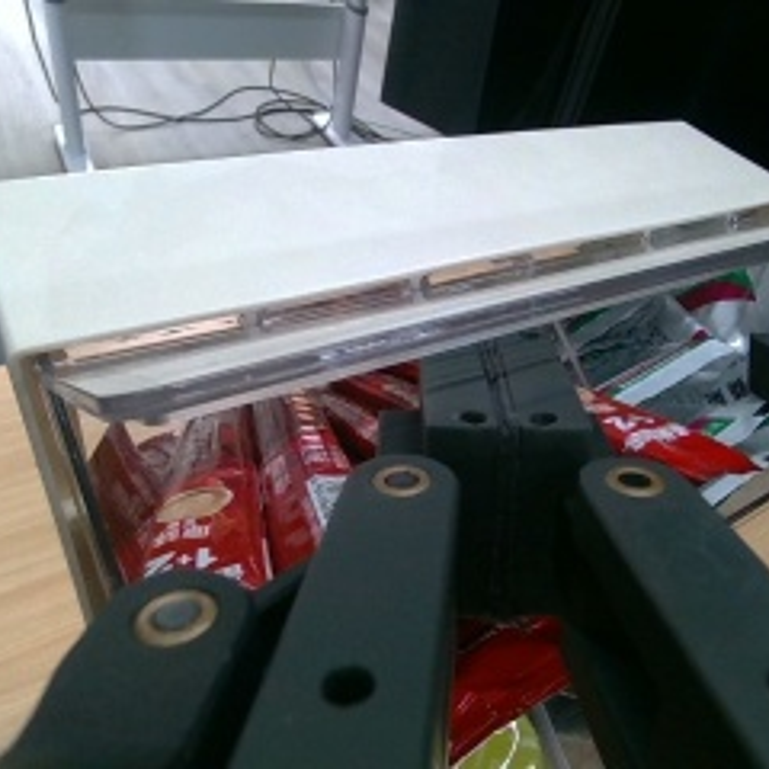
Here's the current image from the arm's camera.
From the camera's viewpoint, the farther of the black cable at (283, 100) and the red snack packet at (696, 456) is the black cable.
